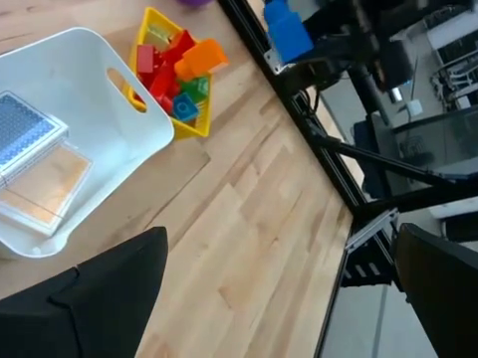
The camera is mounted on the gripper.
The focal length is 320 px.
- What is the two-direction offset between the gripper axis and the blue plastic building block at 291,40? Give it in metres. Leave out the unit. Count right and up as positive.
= (+0.028, +0.078)
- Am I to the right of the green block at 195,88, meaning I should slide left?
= Yes.
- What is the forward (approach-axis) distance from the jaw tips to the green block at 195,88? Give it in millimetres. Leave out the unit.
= 338
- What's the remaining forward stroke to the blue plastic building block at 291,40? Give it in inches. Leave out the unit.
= 9.4
